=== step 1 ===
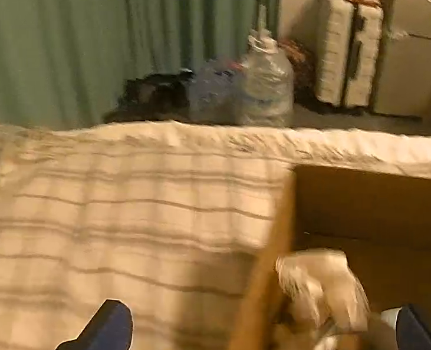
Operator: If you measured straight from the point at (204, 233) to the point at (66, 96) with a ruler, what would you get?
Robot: ~1.331 m.
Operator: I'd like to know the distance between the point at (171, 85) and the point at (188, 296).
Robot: ~1.970 m.
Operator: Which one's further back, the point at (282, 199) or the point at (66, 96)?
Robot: The point at (66, 96).
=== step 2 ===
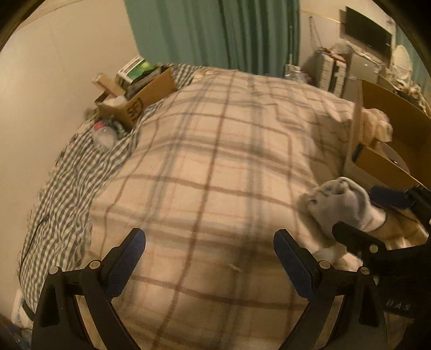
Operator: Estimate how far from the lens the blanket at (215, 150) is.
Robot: ~0.184 m.
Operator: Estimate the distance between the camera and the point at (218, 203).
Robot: ~0.150 m.
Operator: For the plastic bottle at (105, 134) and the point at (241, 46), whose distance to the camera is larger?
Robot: The point at (241, 46).
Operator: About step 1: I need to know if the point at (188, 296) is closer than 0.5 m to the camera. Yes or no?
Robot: Yes.
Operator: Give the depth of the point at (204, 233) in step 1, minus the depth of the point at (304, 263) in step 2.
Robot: 0.314 m.
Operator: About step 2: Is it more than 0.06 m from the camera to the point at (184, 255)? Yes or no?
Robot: Yes.
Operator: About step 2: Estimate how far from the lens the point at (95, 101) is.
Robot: ~0.359 m.
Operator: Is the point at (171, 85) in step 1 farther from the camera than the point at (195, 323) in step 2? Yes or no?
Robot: Yes.
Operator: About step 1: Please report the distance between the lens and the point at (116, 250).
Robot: ~0.358 m.
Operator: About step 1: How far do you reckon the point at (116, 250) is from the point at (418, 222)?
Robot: ~0.294 m.
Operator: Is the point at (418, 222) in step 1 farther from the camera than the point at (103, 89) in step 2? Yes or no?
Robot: No.
